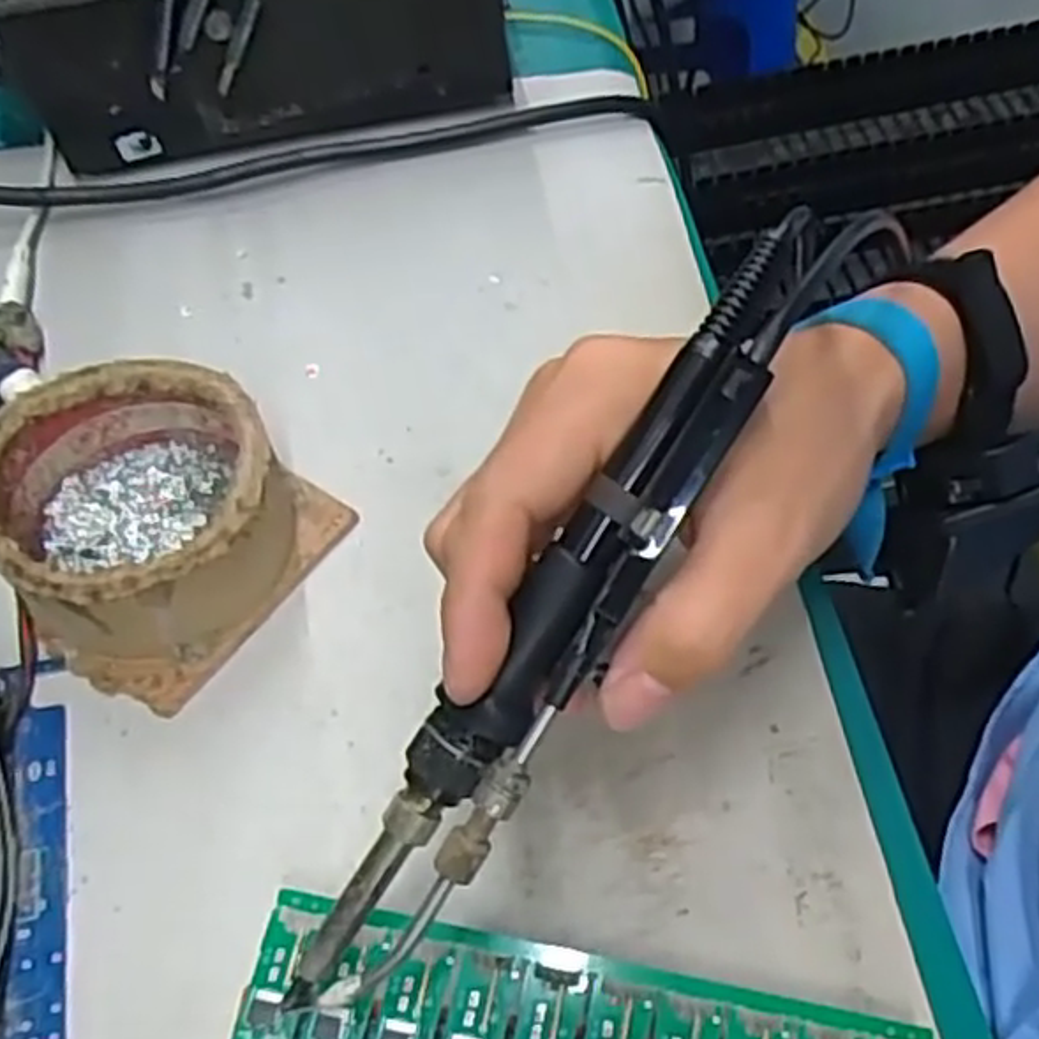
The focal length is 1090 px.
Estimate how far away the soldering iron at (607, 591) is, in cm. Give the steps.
Edge pixels: (853, 218), (303, 1008)
Real span across the view ≈ 22.7 cm
Apparent span = √((853 − 303)² + (1008 − 218)²) = 963 px
Distance from the camera = focal length × real span ÷ apparent span = 1090 × 22.7 ÷ 963 = 25.7 cm
